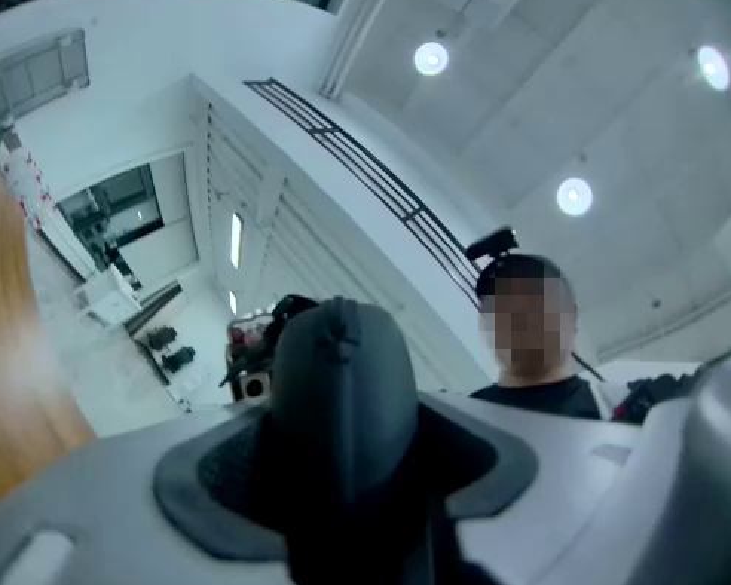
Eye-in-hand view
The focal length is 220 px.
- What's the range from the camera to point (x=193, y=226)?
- Measured from the camera, point (x=193, y=226) is 12.1 feet away.
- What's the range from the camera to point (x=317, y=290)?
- Measured from the camera, point (x=317, y=290) is 8.8 feet away.
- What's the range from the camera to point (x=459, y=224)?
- Measured from the camera, point (x=459, y=224) is 9.6 feet away.
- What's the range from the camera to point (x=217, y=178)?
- Measured from the camera, point (x=217, y=178) is 8.6 feet away.
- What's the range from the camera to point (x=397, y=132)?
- Measured from the camera, point (x=397, y=132) is 10.1 feet away.
